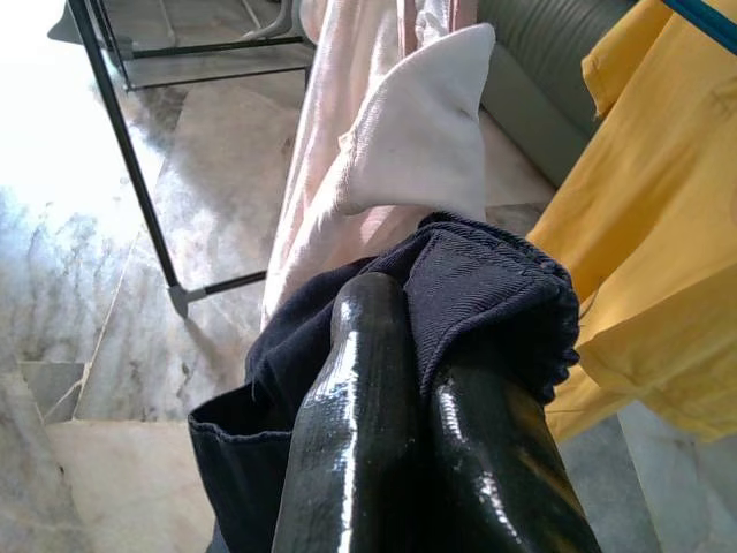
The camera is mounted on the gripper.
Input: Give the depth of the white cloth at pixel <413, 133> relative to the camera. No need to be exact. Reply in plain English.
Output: The white cloth at pixel <413, 133> has a depth from the camera of 12 cm.
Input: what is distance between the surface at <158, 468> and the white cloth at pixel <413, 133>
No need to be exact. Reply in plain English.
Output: The direct distance between the surface at <158, 468> and the white cloth at pixel <413, 133> works out to 76 cm.
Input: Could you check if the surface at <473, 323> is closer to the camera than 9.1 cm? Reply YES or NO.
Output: YES
